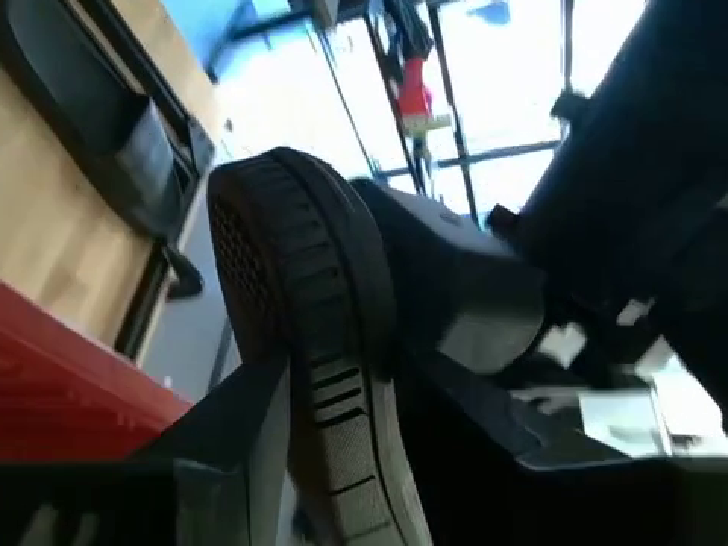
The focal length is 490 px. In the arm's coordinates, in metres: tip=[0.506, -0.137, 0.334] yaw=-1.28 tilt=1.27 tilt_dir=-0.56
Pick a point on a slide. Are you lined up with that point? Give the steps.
Slide: at (331, 402)
Going straight down, the gripper lands at: (348, 357)
Error right in the picture ≈ -0.004 m
Error up in the picture ≈ -0.009 m
Picture right, in the arm's axes = (cos(yaw), sin(yaw)) = (cos(-1.28), sin(-1.28)) = (0.287, -0.958)
Picture up, in the arm's axes = (-sin(yaw), cos(yaw)) = (0.958, 0.287)
Move = error right × picture right + error up × picture up = -0.004 × (0.287, -0.958) + (-0.009) × (0.958, 0.287) = (-0.010, 0.001) m
New position = tip + move = (0.506, -0.137) + (-0.010, 0.001) = (0.496, -0.136) m
Length of the move = √((-0.010)² + 0.001²) = 0.010 m
Lined up (within 0.02 m)? 0.010 < 0.02, so yes
